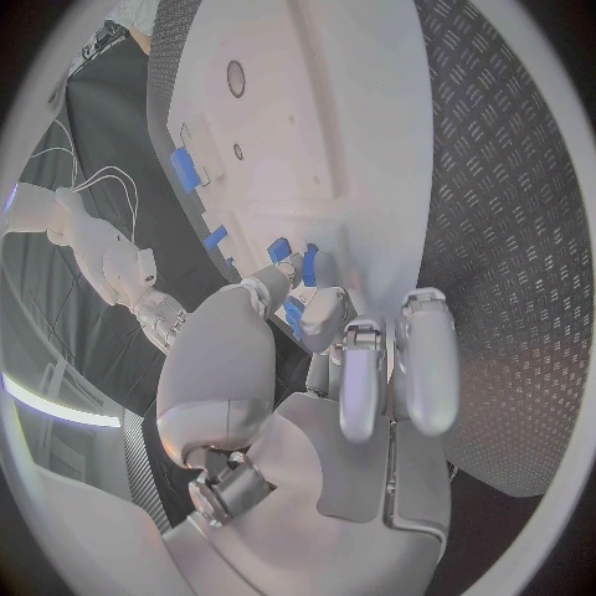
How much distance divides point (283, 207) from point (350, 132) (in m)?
0.08

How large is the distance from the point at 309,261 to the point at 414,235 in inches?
2.84

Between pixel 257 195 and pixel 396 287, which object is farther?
pixel 257 195

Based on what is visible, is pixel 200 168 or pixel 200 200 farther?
pixel 200 200

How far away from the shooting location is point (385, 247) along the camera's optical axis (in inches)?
3.77

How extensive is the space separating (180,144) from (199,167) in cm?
13.3

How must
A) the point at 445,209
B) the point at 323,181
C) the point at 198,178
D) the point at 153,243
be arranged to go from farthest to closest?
1. the point at 153,243
2. the point at 198,178
3. the point at 323,181
4. the point at 445,209

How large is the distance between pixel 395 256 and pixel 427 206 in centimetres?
3.3

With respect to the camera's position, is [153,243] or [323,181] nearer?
[323,181]

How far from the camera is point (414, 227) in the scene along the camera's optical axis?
0.252 ft

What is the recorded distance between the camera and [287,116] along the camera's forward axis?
0.07 meters

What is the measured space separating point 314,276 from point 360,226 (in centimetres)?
4.3

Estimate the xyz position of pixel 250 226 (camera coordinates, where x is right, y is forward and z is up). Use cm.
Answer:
(-6.4, 19.7, 7.3)

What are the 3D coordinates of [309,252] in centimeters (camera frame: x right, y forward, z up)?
(0.6, 12.5, 2.9)

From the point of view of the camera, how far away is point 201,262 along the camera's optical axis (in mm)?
1063

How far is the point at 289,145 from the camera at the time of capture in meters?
0.09

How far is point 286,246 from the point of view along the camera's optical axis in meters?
0.15

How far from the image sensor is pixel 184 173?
0.20 m

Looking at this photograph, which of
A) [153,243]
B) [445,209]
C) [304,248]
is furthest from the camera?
[153,243]

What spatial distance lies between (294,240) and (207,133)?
0.479ft

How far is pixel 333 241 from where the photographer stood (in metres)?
0.12

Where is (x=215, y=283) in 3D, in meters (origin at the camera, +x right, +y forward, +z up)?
(-0.662, 1.196, 0.101)

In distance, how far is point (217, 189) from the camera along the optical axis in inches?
8.15
